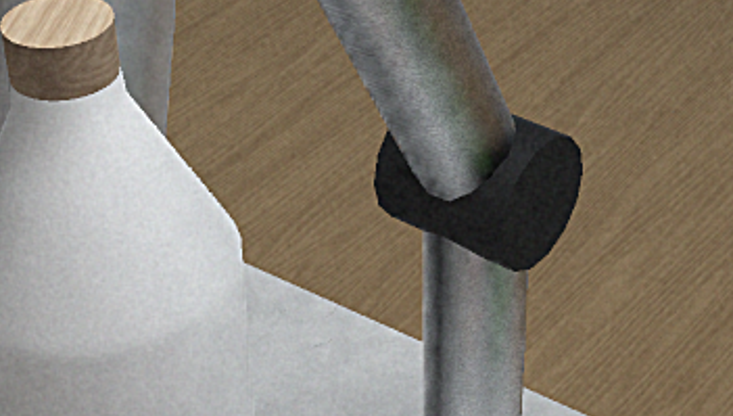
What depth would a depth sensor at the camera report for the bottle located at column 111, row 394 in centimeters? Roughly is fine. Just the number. 44
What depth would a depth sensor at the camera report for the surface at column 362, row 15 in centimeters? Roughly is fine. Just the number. 48
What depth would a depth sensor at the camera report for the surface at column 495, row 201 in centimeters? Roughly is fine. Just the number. 56
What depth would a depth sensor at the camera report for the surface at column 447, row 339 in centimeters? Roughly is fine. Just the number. 61
